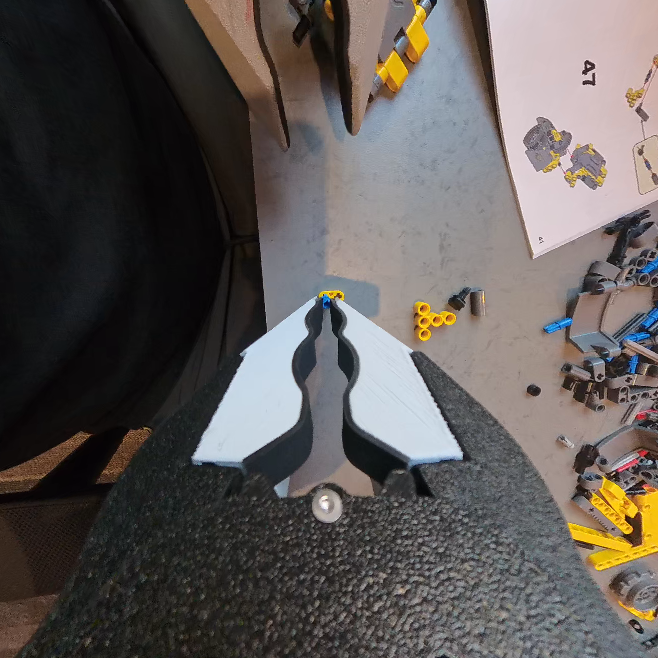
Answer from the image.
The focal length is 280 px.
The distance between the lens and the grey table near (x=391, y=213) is 0.16 meters.
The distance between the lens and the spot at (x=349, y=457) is 0.08 meters.
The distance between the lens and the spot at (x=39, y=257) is 0.12 meters.
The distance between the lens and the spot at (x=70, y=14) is 0.13 meters.
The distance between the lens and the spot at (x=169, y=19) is 0.19 meters.
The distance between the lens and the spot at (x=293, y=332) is 0.11 meters.
